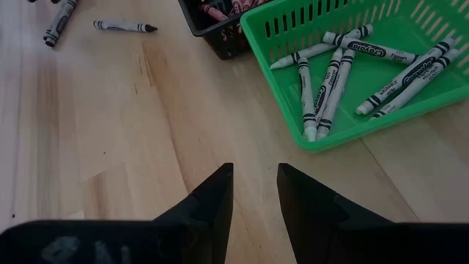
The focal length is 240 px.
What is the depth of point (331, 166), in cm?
17.3
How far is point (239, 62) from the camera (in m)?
0.23
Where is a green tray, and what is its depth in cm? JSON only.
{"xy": [412, 23], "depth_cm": 19.6}
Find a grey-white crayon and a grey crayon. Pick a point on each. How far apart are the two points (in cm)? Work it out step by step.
Grey-white crayon: pixel (377, 50), depth ~ 18.7 cm
Grey crayon: pixel (106, 25), depth ~ 28.8 cm
Difference in the image plane ~ 27.9 cm
Depth difference = 28.8 - 18.7 = 10.1 cm
Straight-line distance = sqrt(difference in the image plane**2 + depth difference**2) = sqrt(27.9**2 + 10.1**2) = 29.7 cm
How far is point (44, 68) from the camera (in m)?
0.29
